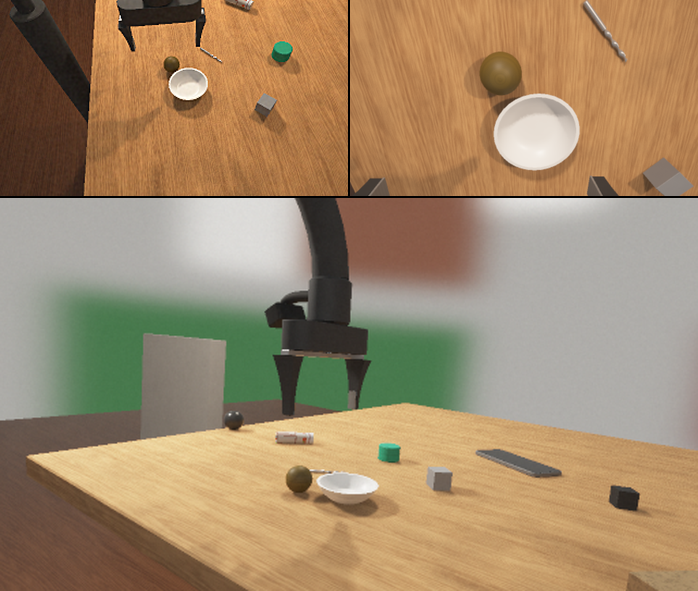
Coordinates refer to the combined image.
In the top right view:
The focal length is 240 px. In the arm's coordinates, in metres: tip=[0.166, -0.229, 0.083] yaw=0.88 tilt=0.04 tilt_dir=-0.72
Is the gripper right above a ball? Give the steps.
Ball: at (500, 73)
Where the gripper would land: (497, 109)
Gap right in the image ~ 0.004 m
Gap up in the image ~ 0.041 m
Image right, in the arm's axes = (cos(yaw), sin(yaw)) = (cos(0.88), sin(0.88)) = (0.637, 0.771)
Image up, in the arm's axes = (-sin(yaw), cos(yaw)) = (-0.771, 0.637)
Move = gap right * image right + gap up * image up = 0.004 * (0.637, 0.771) + 0.041 * (-0.771, 0.637) = (-0.029, 0.029) m
Goal = tip + move = (0.166, -0.229) + (-0.029, 0.029) = (0.137, -0.200) m
Length of the move = sqrt((-0.029)**2 + 0.029**2) = 0.041 m
Lined up (within 0.02 m)? 0.041 >= 0.02, so no
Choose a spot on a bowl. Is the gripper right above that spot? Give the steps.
Bowl: at (536, 131)
Where the gripper would land: (497, 109)
Gap right in the image ~ 0.038 m
Gap up in the image ~ -0.022 m
Image right, in the arm's axes = (cos(yaw), sin(yaw)) = (cos(0.88), sin(0.88)) = (0.637, 0.771)
Image up, in the arm's axes = (-sin(yaw), cos(yaw)) = (-0.771, 0.637)
Move = gap right * image right + gap up * image up = 0.038 * (0.637, 0.771) + (-0.022) * (-0.771, 0.637) = (0.041, 0.015) m
Goal = tip + move = (0.166, -0.229) + (0.041, 0.015) = (0.207, -0.214) m
Length of the move = sqrt(0.041**2 + 0.015**2) = 0.044 m
Lined up (within 0.02 m)? 0.044 >= 0.02, so no
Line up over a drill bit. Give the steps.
Drill bit: at (603, 27)
Where the gripper would land: (497, 109)
Gap right in the image ~ 0.086 m
Gap up in the image ~ 0.071 m
Image right, in the arm's axes = (cos(yaw), sin(yaw)) = (cos(0.88), sin(0.88)) = (0.637, 0.771)
Image up, in the arm's axes = (-sin(yaw), cos(yaw)) = (-0.771, 0.637)
Move = gap right * image right + gap up * image up = 0.086 * (0.637, 0.771) + 0.071 * (-0.771, 0.637) = (0.000, 0.112) m
Goal = tip + move = (0.166, -0.229) + (0.000, 0.112) = (0.166, -0.117) m
Length of the move = sqrt(0.000**2 + 0.112**2) = 0.112 m
Lined up already (within 0.02 m)? 0.112 >= 0.02, so no
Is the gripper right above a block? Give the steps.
Block: at (668, 179)
Where the gripper would land: (497, 109)
Gap right in the image ~ 0.166 m
Gap up in the image ~ -0.064 m
Image right, in the arm's axes = (cos(yaw), sin(yaw)) = (cos(0.88), sin(0.88)) = (0.637, 0.771)
Image up, in the arm's axes = (-sin(yaw), cos(yaw)) = (-0.771, 0.637)
Move = gap right * image right + gap up * image up = 0.166 * (0.637, 0.771) + (-0.064) * (-0.771, 0.637) = (0.155, 0.087) m
Goal = tip + move = (0.166, -0.229) + (0.155, 0.087) = (0.321, -0.142) m
Length of the move = sqrt(0.155**2 + 0.087**2) = 0.178 m
Lined up (within 0.02 m)? 0.178 >= 0.02, so no
